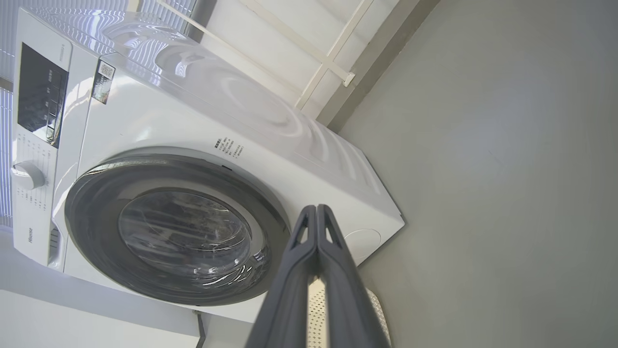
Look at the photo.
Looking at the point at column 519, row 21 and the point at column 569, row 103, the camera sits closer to the point at column 569, row 103.
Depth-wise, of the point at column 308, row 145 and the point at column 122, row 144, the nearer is the point at column 122, row 144.
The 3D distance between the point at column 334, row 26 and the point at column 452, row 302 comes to 112.9 cm.
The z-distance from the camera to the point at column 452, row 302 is 42.4 cm.
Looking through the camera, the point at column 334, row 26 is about 108.0 cm away.
